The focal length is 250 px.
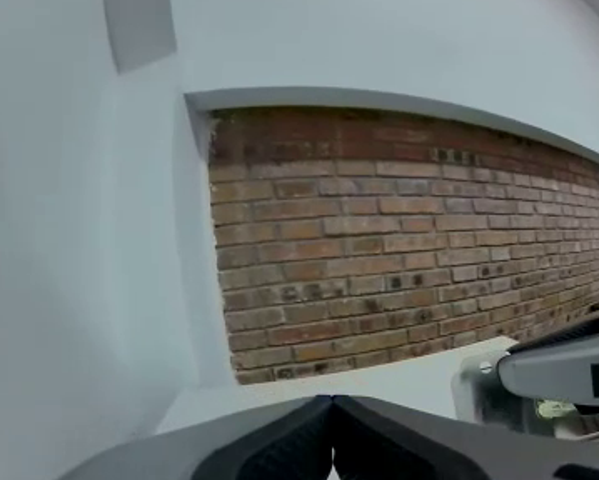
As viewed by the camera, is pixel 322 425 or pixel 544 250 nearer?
pixel 322 425

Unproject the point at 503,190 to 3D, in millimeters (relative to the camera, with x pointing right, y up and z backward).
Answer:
(768, 214, -789)

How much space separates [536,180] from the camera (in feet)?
2.67

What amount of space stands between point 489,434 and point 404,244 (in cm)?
73.8

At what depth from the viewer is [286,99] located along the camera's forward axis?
63.0cm

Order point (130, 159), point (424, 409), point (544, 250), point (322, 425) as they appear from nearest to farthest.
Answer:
point (322, 425)
point (424, 409)
point (130, 159)
point (544, 250)

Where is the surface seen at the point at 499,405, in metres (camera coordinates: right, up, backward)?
(0.132, -0.108, -0.114)

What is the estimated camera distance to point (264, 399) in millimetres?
411

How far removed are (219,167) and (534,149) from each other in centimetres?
126.8

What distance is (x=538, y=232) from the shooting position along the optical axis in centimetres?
80.0

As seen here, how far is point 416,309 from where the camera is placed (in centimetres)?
72.5

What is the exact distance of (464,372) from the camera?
5.43 inches

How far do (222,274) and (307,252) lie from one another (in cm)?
24.2

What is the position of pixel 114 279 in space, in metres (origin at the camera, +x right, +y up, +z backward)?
(-0.371, -0.068, -0.450)

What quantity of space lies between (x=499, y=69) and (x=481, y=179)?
41.8cm

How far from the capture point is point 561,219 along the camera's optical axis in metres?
0.82

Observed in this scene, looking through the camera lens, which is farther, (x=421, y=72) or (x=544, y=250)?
(x=544, y=250)

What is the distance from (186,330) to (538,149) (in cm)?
146.3

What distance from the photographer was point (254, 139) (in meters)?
0.71

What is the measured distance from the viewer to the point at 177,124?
51.9cm

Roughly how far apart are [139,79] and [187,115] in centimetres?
14.1

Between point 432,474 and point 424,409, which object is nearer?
point 432,474

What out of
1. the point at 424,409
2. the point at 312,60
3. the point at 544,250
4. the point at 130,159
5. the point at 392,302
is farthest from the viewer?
the point at 544,250
